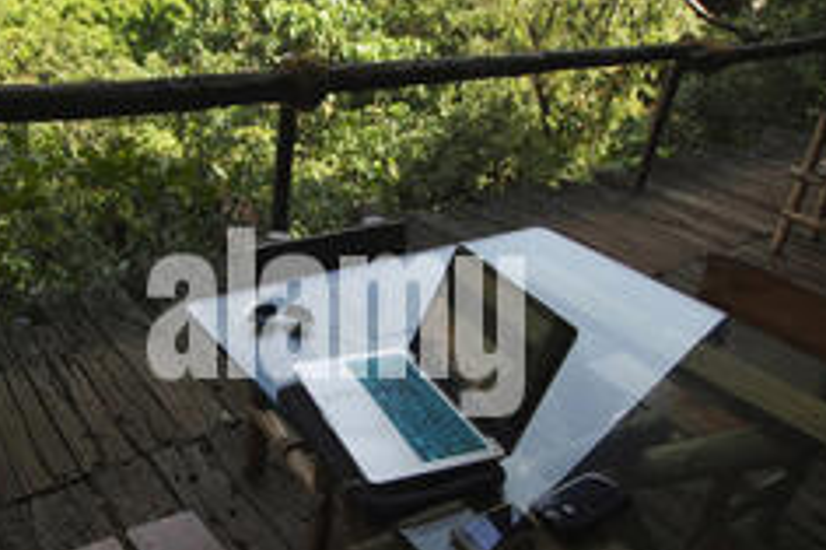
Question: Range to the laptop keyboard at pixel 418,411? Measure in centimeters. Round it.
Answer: Maybe 129 cm.

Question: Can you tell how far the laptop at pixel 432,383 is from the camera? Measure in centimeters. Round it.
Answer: Its depth is about 134 cm.

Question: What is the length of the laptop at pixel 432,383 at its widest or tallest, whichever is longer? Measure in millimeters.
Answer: around 381 mm

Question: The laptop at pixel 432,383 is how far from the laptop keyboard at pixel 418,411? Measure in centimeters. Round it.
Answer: Roughly 6 cm in a straight line.

